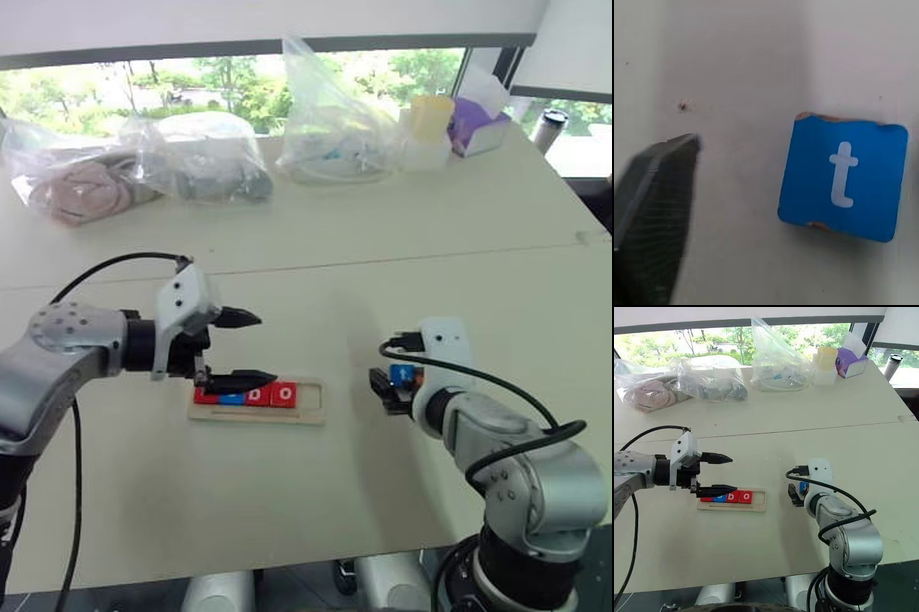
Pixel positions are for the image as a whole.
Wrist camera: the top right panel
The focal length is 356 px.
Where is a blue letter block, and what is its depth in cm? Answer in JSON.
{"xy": [844, 178], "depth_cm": 9.2}
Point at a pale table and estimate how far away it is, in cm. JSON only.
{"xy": [765, 2], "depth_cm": 12.5}
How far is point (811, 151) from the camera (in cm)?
9.6
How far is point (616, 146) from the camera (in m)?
0.121
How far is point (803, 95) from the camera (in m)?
0.114
